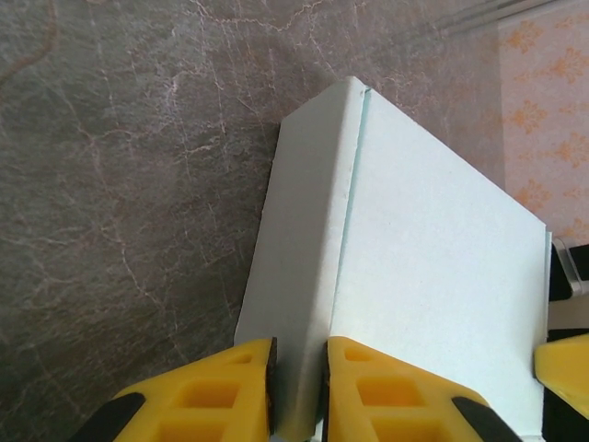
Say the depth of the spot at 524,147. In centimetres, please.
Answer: Around 63.4 centimeters.
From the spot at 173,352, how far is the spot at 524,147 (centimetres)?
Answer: Around 71.5 centimeters.
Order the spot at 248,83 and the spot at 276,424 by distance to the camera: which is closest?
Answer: The spot at 276,424.
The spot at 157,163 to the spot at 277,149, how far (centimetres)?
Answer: Around 4.9 centimeters.
